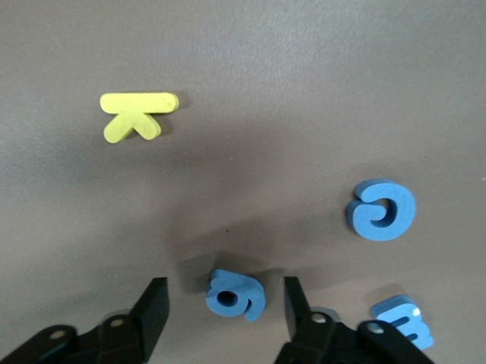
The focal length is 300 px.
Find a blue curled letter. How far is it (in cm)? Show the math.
Pixel: (377, 224)
Opposite edges: (368, 238), (394, 182)
Size in pixels = √((394 − 368)² + (238 − 182)²) = 62 px
Physical size ≈ 3.1 cm
Distance from the camera = focal length × physical size ÷ size in pixels = 300 × 3.1 ÷ 62 = 15.0 cm
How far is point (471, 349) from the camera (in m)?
0.181
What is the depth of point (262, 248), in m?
0.159
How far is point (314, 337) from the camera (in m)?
0.100
